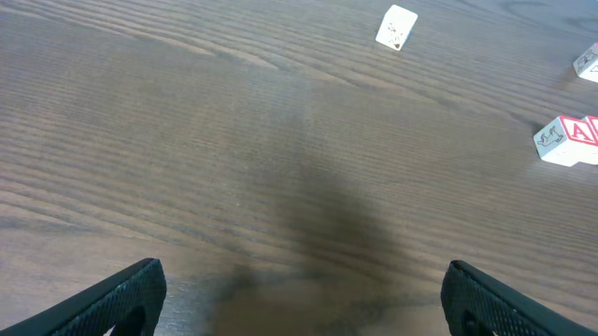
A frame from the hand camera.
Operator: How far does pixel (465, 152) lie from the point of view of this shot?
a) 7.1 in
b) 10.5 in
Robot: b
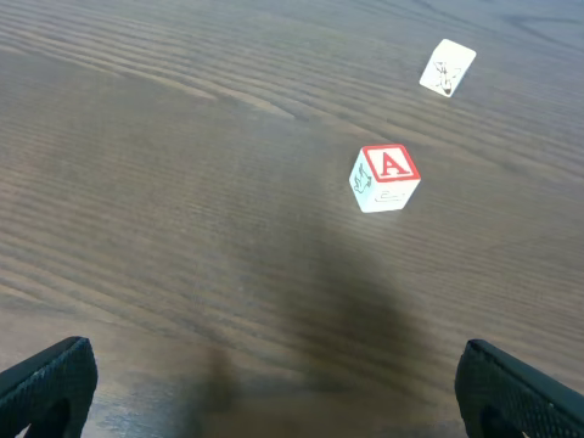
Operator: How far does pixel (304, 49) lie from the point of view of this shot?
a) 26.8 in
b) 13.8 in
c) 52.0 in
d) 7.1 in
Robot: b
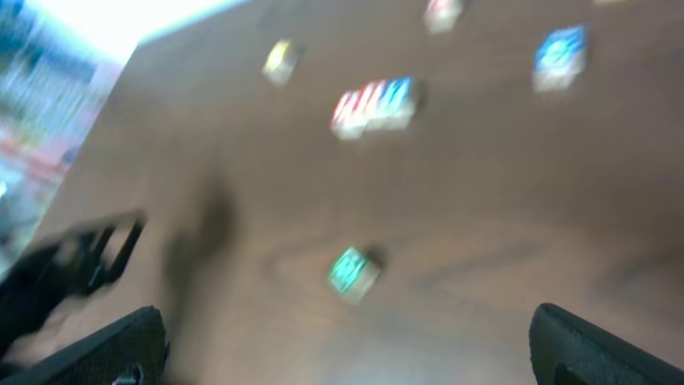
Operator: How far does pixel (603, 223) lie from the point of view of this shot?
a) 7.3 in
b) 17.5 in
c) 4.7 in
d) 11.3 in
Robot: d
